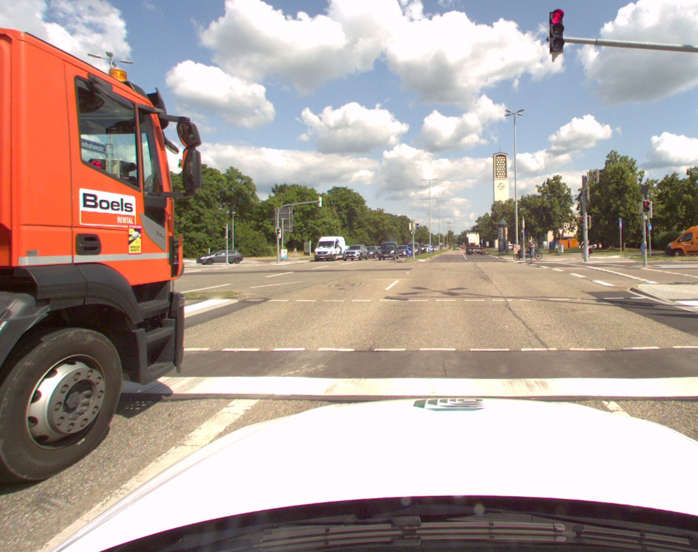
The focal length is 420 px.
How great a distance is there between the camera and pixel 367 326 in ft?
25.0

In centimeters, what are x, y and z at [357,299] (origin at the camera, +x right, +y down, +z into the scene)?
(29, 59, 1095)

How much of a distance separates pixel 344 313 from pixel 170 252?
16.1ft

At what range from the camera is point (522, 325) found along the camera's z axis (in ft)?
23.0

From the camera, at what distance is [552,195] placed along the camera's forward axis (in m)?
49.4

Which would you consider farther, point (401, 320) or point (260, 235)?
point (260, 235)

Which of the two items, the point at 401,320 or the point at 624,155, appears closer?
the point at 401,320

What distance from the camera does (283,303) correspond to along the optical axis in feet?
35.7

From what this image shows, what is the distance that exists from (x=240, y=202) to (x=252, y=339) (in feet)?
203

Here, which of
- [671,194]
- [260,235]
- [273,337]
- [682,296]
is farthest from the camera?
[260,235]

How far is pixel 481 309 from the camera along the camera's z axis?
8778mm

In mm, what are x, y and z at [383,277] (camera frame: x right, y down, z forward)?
(1469, 47, 17356)

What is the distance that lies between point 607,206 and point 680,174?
11.6m

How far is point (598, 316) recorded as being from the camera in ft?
24.2

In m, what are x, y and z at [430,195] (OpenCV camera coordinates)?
(11.23, -10.76, 56.43)

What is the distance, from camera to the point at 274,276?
20.9 m

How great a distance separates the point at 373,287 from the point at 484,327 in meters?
6.79

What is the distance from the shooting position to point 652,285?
10.6 meters

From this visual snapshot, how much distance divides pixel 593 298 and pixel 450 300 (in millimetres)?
3510

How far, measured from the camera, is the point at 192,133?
13.7 feet

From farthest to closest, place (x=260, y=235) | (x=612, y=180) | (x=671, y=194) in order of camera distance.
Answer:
(x=260, y=235), (x=612, y=180), (x=671, y=194)

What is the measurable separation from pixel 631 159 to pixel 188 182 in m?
59.4

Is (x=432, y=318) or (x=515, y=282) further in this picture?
(x=515, y=282)
